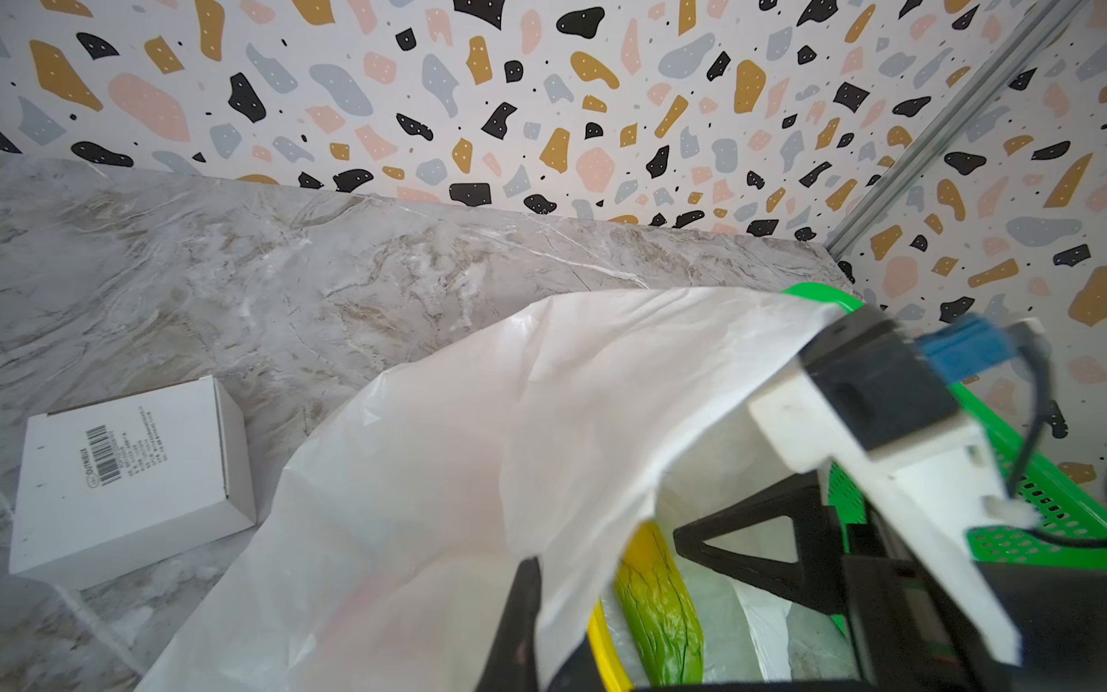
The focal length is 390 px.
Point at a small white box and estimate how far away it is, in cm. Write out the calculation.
Pixel: (136, 486)
Opposite edges: (105, 401), (142, 565)
Size in pixels = sqrt((142 - 105)^2 + (565 - 401)^2) = 168 px
True size: about 10.0 cm
Distance from the camera = focal length * true size / size in pixels = 390 * 10.0 / 168 = 23.2 cm
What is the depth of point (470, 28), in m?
0.40
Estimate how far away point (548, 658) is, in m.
0.07
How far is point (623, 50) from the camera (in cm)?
44.0
